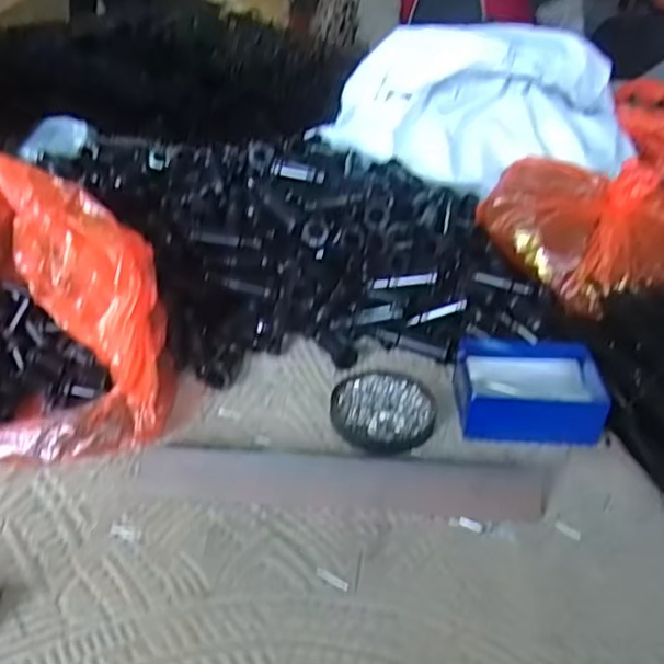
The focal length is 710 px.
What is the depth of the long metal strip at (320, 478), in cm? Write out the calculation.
Edges: (138, 473), (547, 494)
Real size ≈ 29.4 cm
Size in the image = √((547 − 138)² + (494 − 473)²) = 410 px
Distance = focal length × real size ÷ size in the image = 710 × 29.4 ÷ 410 = 50.9 cm
